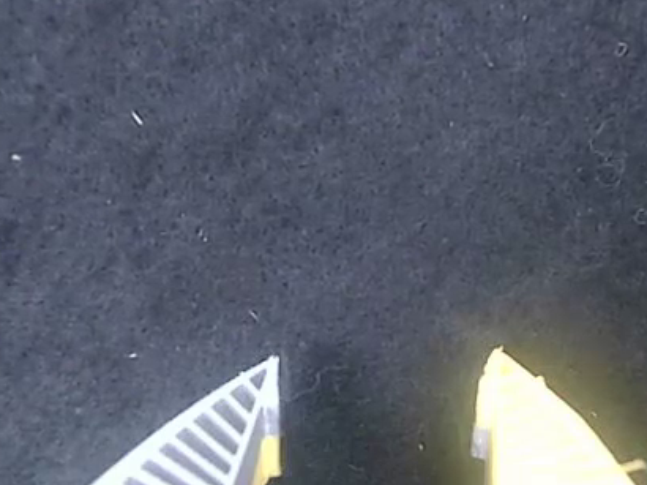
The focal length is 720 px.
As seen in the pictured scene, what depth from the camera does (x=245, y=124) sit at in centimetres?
13.4

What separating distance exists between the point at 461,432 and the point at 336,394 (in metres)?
0.025

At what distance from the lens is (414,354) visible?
0.134 meters

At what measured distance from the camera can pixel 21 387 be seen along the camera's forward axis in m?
0.131

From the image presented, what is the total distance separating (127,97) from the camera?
0.436ft

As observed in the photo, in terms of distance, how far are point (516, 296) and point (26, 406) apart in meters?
0.092

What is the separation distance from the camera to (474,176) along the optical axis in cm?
13.5

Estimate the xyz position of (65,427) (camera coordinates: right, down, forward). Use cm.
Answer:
(-4.6, 3.3, 13.1)

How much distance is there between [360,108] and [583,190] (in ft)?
0.149

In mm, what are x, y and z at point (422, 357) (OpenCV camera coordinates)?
(19, 22, 134)

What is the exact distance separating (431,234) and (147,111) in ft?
0.185

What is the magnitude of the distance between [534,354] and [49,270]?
9.1cm

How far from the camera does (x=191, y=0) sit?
134 millimetres

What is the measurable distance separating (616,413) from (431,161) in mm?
60

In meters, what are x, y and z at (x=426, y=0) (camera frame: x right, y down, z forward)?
(0.019, -0.045, 0.135)

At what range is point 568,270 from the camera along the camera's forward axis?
0.444 feet

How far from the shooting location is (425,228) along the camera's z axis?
134mm

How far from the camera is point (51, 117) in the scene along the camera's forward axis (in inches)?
5.22
